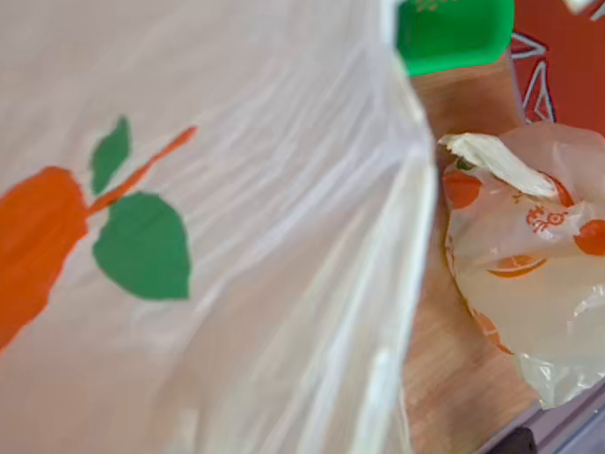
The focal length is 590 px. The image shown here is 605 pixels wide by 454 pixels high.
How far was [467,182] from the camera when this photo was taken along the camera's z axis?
0.581 meters

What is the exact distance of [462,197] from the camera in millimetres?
583

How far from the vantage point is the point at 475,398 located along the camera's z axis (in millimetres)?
619

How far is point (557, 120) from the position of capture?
0.789 m

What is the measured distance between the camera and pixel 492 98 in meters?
0.697

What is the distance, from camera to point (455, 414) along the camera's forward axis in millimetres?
597
